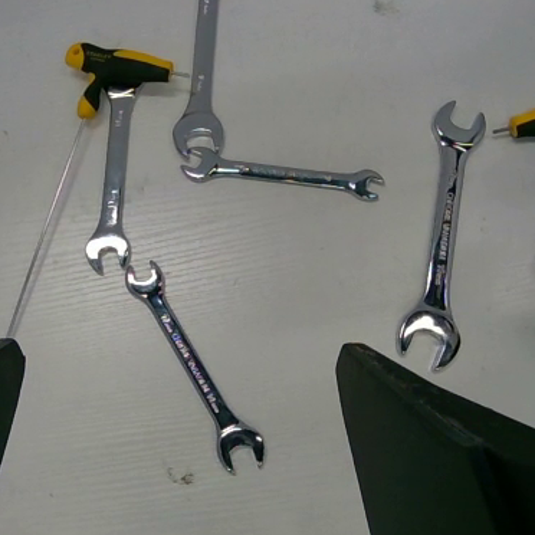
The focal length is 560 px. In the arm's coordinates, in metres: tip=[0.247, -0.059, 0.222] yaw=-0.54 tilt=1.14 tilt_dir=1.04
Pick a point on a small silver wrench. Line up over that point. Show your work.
Small silver wrench: pixel (196, 373)
Going straight down, the gripper lands at: (202, 401)
Offset right in the image ≈ -0.004 m
Offset up in the image ≈ 0.018 m
Image right, in the arm's axes = (cos(yaw), sin(yaw)) = (cos(-0.54), sin(-0.54)) = (0.858, -0.514)
Image up, in the arm's axes = (-sin(yaw), cos(yaw)) = (0.514, 0.858)
Move = offset right × image right + offset up × image up = -0.004 × (0.858, -0.514) + 0.018 × (0.514, 0.858) = (0.006, 0.017) m
Goal = tip + move = (0.247, -0.059) + (0.006, 0.017) = (0.253, -0.042) m
Distance to move = √(0.006² + 0.017²) = 0.018 m
Already lined up (within 0.02 m)? 0.018 < 0.02, so yes
